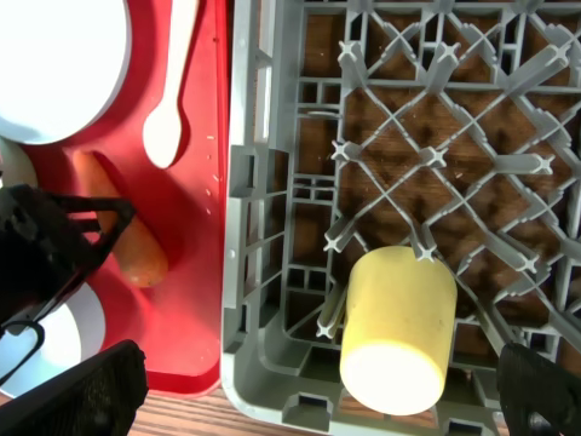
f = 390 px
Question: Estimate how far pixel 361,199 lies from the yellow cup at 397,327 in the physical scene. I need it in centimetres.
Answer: Straight line: 11.9 cm.

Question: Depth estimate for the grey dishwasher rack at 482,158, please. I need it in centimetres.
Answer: Estimated at 27.4 cm.

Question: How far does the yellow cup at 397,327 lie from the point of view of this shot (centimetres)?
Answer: Estimated at 20.6 cm.

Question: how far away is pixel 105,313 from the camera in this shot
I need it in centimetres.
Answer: Close to 37.9 cm.

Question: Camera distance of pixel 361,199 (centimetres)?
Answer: About 30.0 cm.

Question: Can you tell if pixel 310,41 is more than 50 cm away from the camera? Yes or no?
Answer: No

